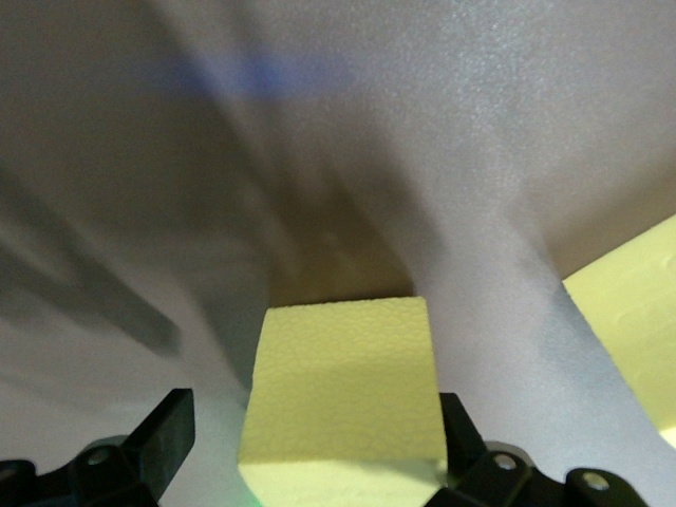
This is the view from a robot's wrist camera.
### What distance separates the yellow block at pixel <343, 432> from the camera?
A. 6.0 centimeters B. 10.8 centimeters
B

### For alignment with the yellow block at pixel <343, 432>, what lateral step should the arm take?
1.1 centimeters right

